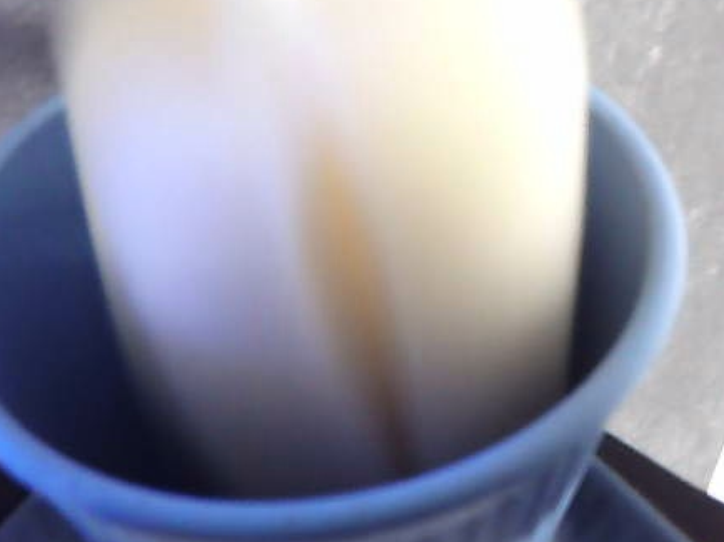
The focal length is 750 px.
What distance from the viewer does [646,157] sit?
0.400 ft

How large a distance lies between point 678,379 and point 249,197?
515 mm

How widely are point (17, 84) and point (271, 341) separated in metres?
0.077

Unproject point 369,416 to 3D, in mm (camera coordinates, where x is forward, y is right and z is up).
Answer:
(142, 1, -27)

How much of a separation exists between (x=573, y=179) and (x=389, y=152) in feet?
0.103

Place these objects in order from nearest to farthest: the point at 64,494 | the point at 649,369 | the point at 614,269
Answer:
the point at 64,494 < the point at 614,269 < the point at 649,369

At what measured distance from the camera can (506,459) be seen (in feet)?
0.324

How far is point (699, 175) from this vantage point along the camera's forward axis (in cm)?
44.4

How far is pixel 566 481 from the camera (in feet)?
0.314

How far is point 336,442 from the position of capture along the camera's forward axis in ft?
0.465

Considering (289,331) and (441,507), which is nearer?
(441,507)

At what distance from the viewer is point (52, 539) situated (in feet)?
0.300

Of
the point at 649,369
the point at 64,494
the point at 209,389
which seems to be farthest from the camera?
the point at 649,369

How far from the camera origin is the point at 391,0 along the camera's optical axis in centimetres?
17.0

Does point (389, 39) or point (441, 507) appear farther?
point (389, 39)

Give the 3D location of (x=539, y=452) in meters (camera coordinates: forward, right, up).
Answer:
(0.085, 0.020, -0.020)

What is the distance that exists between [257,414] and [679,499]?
0.246 ft

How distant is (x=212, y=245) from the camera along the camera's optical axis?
0.398 feet

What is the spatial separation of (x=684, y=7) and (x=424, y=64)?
0.260 m

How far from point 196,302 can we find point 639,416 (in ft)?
1.553

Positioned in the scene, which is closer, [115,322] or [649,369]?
[115,322]

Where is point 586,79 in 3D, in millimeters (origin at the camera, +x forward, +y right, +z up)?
(315, 92, 79)

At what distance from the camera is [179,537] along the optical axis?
0.075 meters
